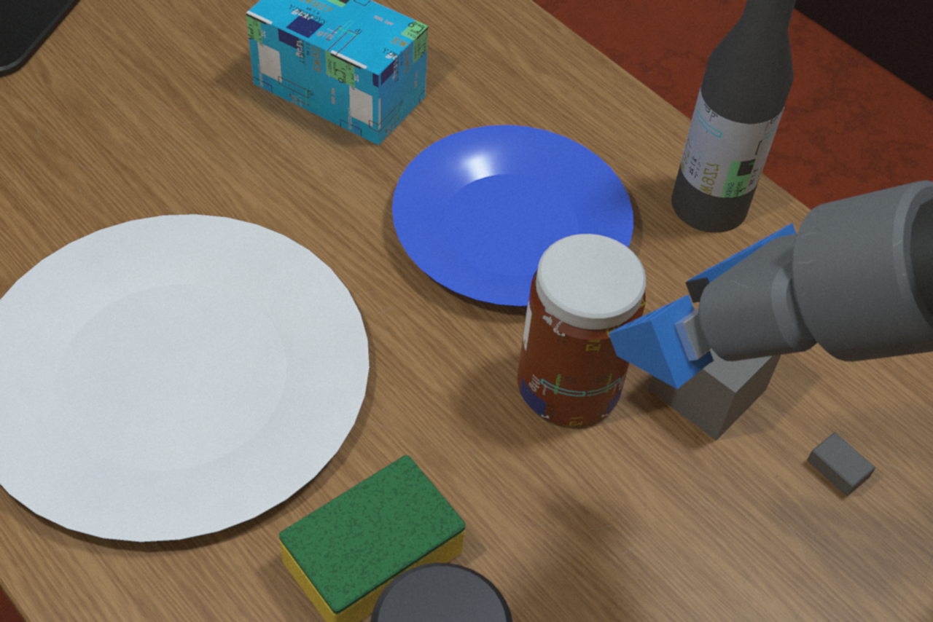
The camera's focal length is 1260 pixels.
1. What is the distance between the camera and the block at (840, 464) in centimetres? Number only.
82.6
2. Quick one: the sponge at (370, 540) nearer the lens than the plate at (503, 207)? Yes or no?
Yes
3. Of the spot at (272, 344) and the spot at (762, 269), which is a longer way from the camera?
spot at (272, 344)
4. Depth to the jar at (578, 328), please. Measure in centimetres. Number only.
76.6
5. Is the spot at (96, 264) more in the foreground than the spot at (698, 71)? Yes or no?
Yes
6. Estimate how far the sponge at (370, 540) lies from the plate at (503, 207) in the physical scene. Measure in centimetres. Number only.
31.4
